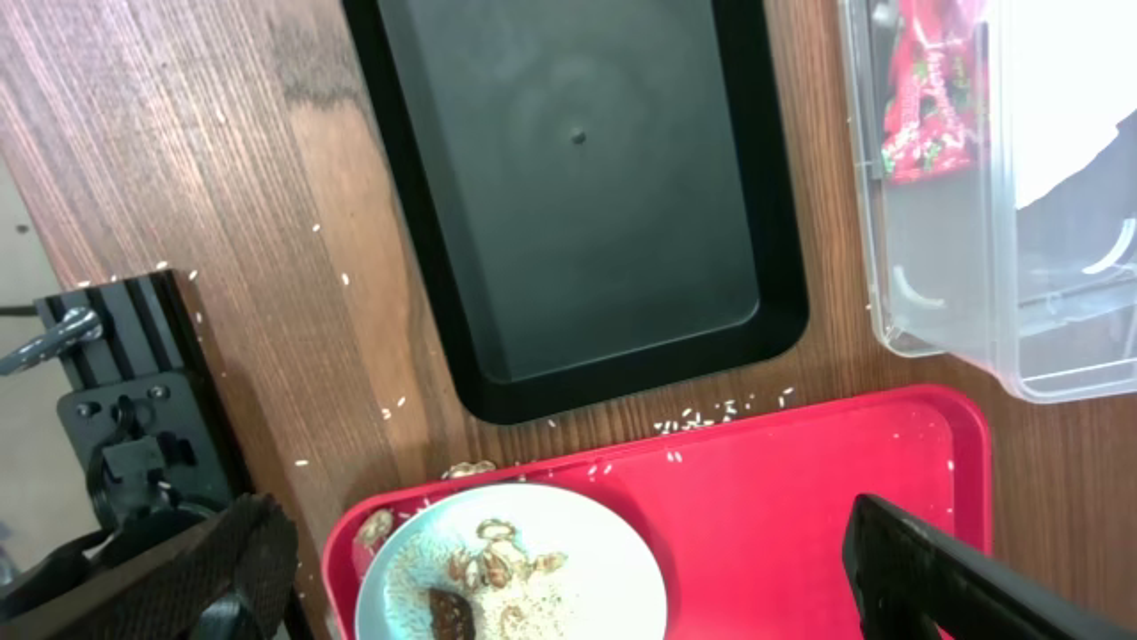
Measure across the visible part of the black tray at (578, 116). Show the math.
Physical span ≈ 21.0 cm
Edges: (405, 217), (781, 123)
Span in the image = √((781 − 405)² + (217 − 123)²) = 388 px
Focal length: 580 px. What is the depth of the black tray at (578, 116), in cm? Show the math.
Depth = focal length × physical span / span in the image = 580 × 21.0 / 388 = 31.4 cm
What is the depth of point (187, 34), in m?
0.287
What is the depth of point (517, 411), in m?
0.333
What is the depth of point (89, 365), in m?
0.304
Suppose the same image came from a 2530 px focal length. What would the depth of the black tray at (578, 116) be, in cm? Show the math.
Depth = focal length × physical span / span in the image = 2530 × 21.0 / 388 = 136.9 cm
